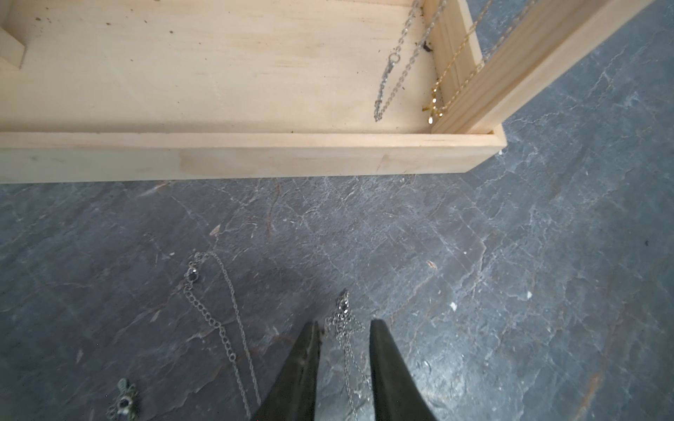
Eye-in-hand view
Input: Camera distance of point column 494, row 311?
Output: 14.3cm
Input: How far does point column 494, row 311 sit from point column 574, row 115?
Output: 17.5cm
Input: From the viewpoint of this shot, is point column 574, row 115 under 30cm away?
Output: Yes
